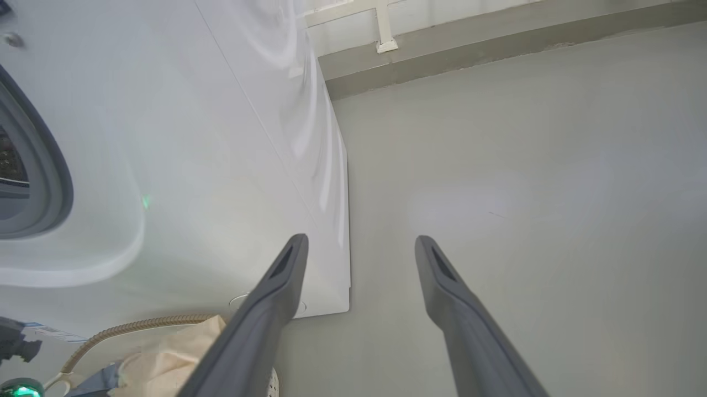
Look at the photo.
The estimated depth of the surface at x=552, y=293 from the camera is 36.8 centimetres.
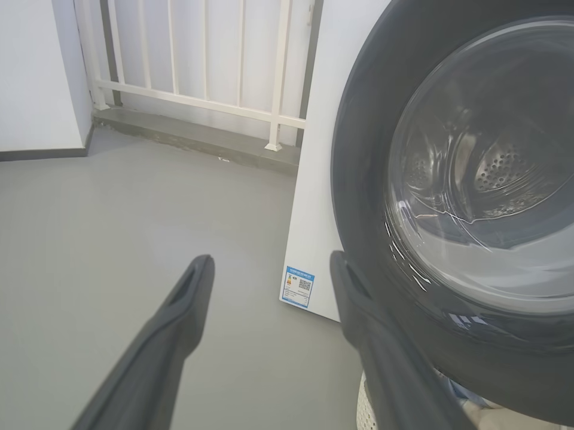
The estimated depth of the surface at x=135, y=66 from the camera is 141.4 centimetres.
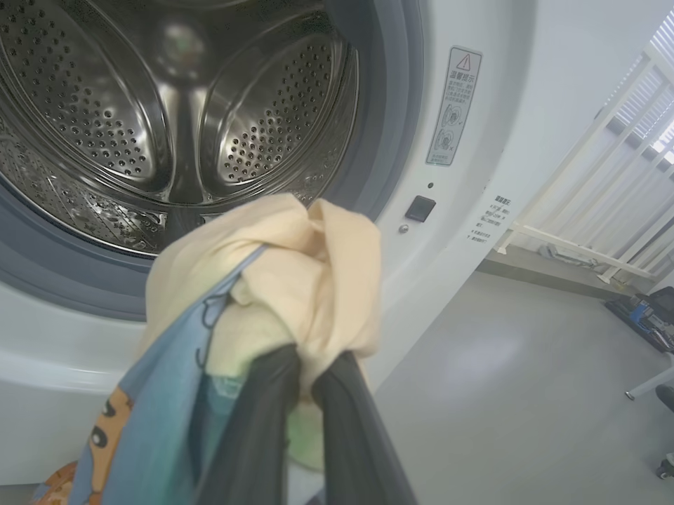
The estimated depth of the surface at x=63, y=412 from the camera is 28.6 centimetres.
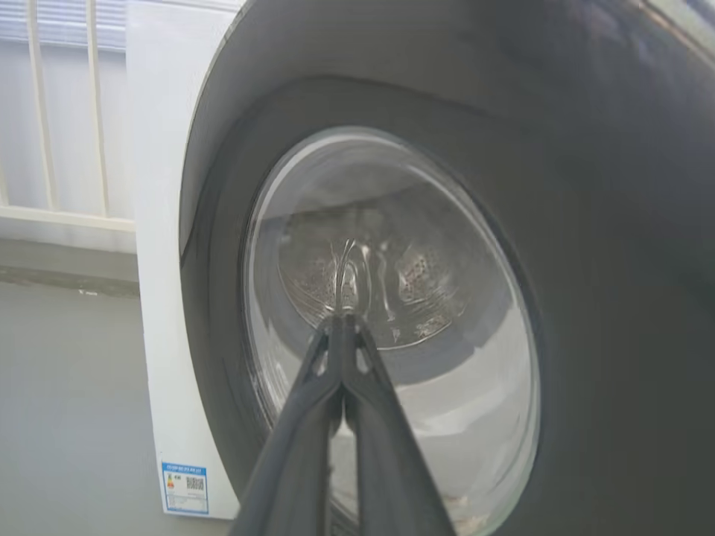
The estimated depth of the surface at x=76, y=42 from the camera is 93.8 centimetres.
